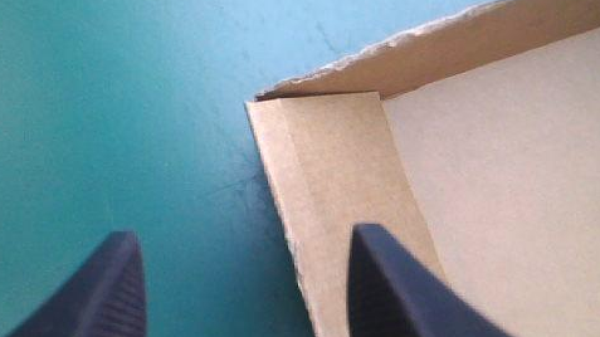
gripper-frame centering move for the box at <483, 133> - right by 12.5cm, then down by 5.3cm
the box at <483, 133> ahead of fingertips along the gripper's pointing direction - 19.2cm
